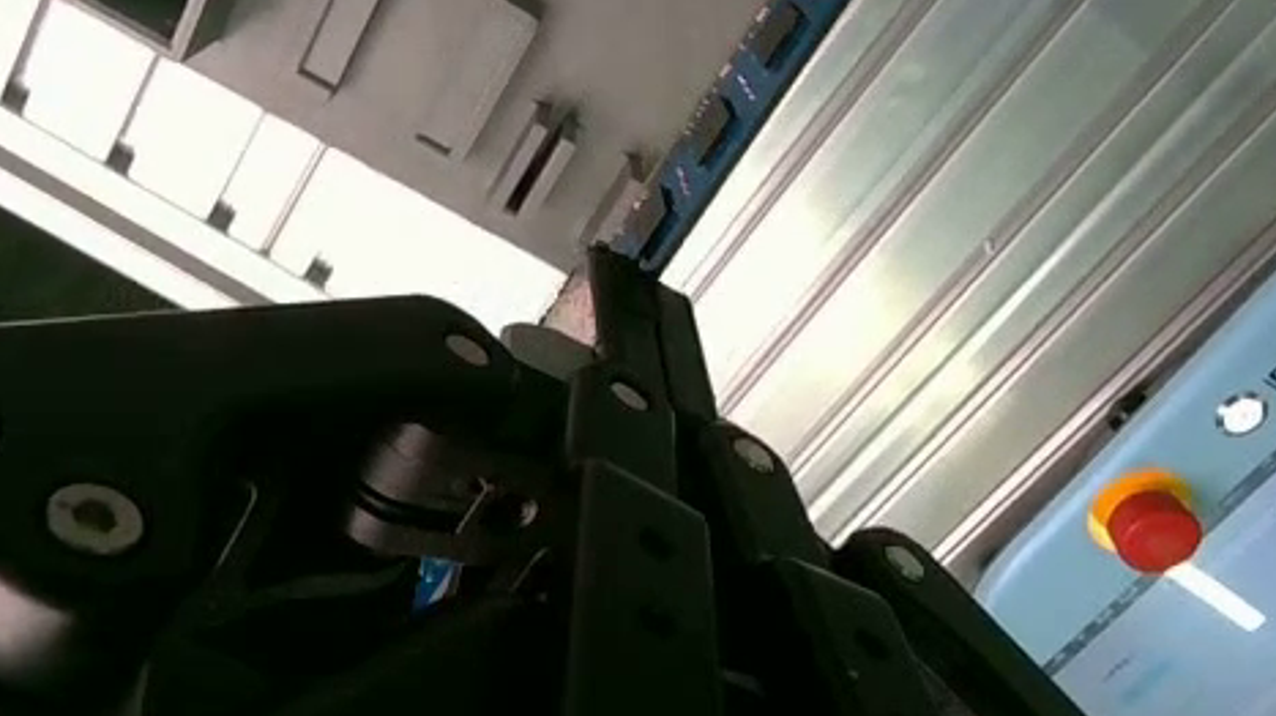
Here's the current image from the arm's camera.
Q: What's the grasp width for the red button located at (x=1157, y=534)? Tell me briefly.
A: Around 2.7 cm across.
